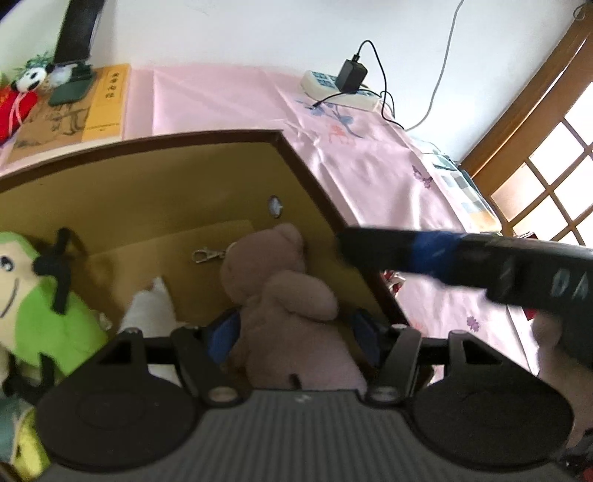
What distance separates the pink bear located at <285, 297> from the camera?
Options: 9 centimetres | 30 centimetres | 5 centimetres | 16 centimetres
16 centimetres

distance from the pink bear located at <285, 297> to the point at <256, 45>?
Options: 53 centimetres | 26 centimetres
53 centimetres

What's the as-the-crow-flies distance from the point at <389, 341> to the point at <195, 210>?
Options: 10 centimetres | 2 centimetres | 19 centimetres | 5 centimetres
19 centimetres

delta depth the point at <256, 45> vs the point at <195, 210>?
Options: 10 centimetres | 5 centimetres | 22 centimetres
22 centimetres

